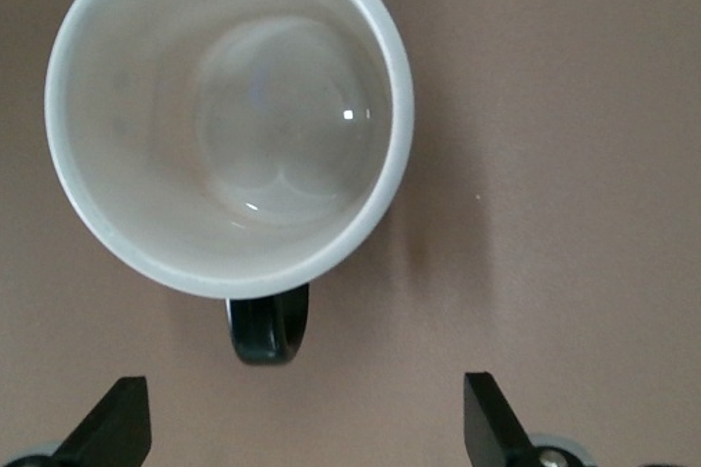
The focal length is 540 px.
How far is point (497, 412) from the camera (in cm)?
12.4
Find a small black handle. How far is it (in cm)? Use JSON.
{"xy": [267, 326], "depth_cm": 15.6}
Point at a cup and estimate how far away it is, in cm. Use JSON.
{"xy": [231, 96], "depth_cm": 22.0}
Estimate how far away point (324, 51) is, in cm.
21.6
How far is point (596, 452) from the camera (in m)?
0.222
